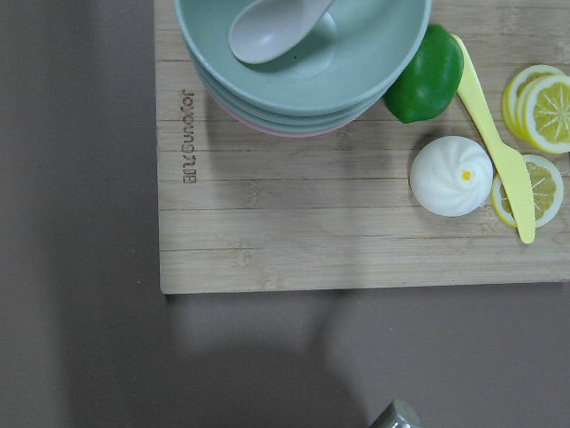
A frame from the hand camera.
Prompt: What's the camera's distance to the point at <206, 375>?
a: 171 mm b: 41 mm c: 347 mm d: 84 mm
Response: c

Prompt: distance from camera to the point at <183, 358>?
a: 346 mm b: 660 mm c: 181 mm
Response: a

Prompt: Estimate how far from the lens the point at <260, 221> is.
a: 223 mm b: 330 mm
Response: b

